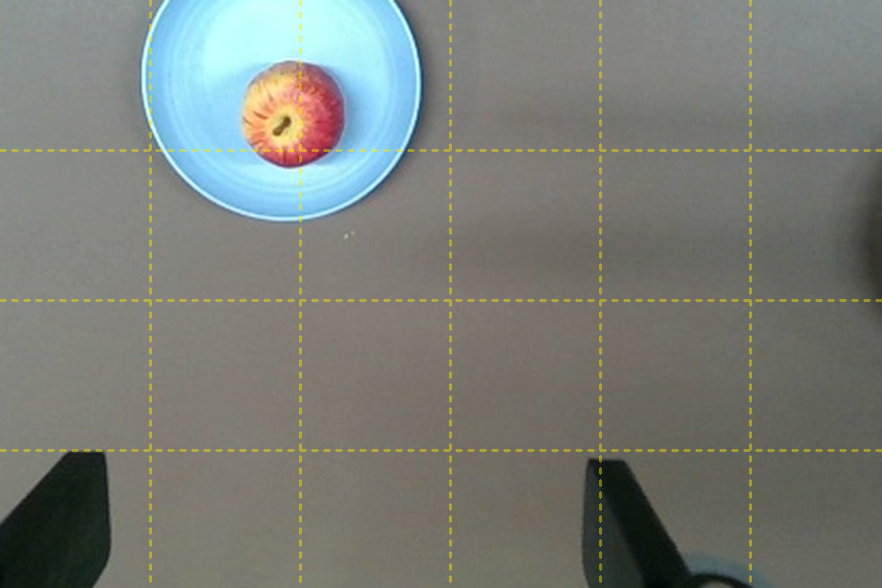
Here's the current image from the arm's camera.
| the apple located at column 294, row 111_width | 6.7 cm |
